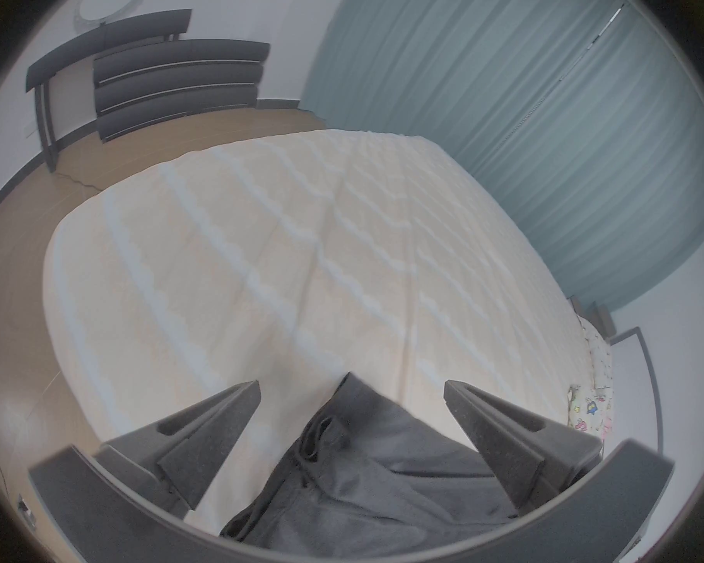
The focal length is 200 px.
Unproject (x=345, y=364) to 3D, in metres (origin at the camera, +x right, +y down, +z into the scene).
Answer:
(-0.006, 0.073, 0.167)

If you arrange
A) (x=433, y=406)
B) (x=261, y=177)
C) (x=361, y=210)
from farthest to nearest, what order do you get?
(x=361, y=210) > (x=261, y=177) > (x=433, y=406)

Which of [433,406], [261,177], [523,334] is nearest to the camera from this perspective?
[433,406]

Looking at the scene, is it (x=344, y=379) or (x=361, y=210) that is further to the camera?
(x=361, y=210)

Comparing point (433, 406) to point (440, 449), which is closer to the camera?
point (440, 449)

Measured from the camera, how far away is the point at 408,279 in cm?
25.7

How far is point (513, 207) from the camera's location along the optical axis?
113.7 centimetres

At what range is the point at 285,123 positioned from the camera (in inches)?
51.99

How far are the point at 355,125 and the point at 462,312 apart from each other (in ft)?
6.108

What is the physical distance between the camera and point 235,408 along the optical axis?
0.217ft

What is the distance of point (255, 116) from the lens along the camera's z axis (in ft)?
3.962

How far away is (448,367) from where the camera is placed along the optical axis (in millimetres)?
217

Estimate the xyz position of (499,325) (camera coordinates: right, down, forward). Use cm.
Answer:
(27.0, 7.8, 31.4)

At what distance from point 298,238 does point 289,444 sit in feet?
0.633

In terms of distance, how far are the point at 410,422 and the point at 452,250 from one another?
1.013 feet

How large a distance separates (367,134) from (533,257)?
960mm

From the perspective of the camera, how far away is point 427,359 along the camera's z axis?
0.687 ft

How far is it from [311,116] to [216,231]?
7.003ft

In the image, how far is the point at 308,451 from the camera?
0.114m

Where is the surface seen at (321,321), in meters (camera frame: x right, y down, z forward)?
(-0.028, 0.036, 0.179)

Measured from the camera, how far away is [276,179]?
0.807ft

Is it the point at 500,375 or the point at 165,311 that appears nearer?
the point at 165,311

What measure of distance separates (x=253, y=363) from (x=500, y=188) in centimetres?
164.9
